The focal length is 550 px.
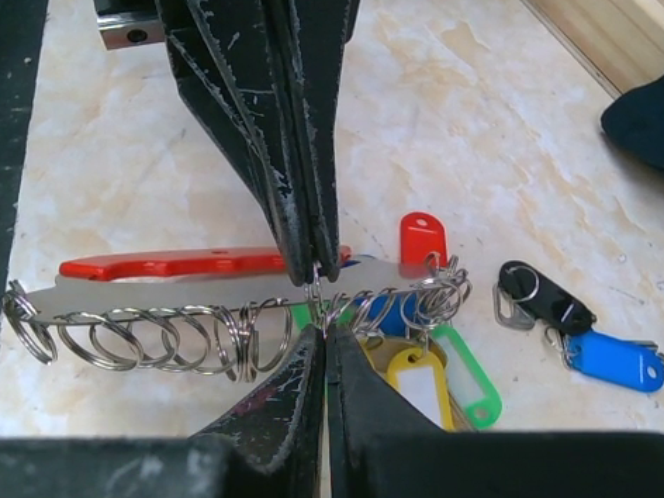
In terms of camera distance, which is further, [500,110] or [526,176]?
[500,110]

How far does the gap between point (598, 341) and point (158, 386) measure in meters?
0.195

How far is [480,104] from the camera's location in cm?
32.6

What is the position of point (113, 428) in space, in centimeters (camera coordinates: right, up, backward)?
(-8.0, -6.6, -20.2)

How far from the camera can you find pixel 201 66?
152 millimetres

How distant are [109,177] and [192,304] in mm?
118

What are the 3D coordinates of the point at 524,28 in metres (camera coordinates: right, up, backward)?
(0.130, 0.149, -0.373)

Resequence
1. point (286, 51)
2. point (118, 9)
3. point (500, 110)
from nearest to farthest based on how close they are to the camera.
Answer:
1. point (286, 51)
2. point (118, 9)
3. point (500, 110)

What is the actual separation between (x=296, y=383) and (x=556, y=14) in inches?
14.16

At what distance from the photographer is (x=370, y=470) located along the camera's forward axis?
0.036 m

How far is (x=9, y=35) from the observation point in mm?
309

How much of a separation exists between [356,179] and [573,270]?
11.9 cm

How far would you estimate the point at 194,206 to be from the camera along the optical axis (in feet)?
0.840

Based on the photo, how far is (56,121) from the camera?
10.48 inches

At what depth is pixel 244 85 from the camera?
12.9 centimetres

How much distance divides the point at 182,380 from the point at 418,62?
23.1 cm

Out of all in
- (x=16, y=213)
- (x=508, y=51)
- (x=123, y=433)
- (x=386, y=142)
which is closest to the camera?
(x=123, y=433)

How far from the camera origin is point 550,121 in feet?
1.083

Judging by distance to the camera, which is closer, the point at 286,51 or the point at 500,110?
the point at 286,51

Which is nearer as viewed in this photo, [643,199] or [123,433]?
[123,433]

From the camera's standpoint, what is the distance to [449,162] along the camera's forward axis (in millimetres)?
298

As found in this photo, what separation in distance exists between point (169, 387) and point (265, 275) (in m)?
0.068

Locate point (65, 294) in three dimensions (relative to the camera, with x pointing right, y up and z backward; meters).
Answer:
(-0.079, -0.014, -0.164)
